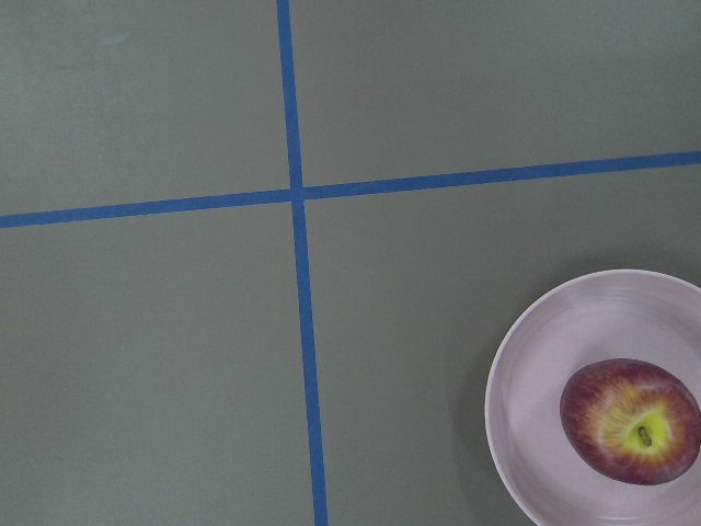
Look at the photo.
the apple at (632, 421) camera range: 307 mm
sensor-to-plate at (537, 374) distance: 377 mm
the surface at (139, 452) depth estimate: 396 mm
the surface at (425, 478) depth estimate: 382 mm
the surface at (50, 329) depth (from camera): 407 mm
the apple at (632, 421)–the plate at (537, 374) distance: 78 mm
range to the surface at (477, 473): 380 mm
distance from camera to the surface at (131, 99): 415 mm
